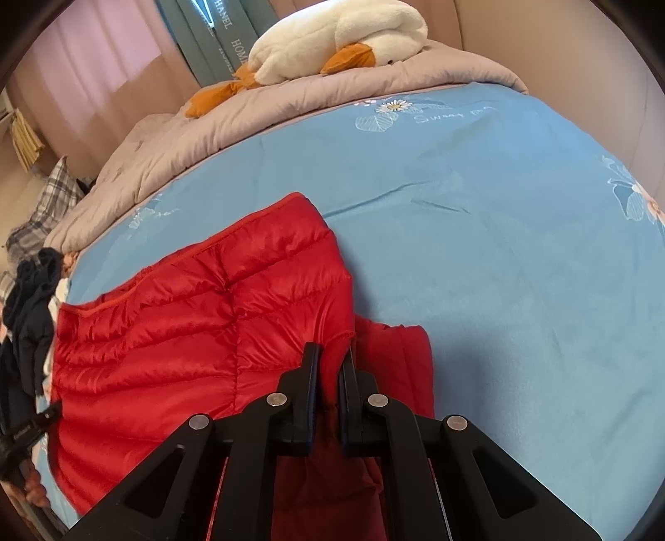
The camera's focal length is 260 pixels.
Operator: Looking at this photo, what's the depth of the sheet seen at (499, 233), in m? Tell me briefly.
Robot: The range from the camera to the sheet seen at (499, 233) is 0.183 metres.
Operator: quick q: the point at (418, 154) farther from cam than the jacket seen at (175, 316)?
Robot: Yes
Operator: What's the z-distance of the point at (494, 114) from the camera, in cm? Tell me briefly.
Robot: From where the picture was taken, the point at (494, 114) is about 28.9 centimetres away.
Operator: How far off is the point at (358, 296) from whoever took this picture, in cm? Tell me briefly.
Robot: The camera is separated from the point at (358, 296) by 19.2 centimetres.
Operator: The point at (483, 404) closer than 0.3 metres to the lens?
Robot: Yes
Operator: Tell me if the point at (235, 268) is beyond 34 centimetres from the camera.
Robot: No
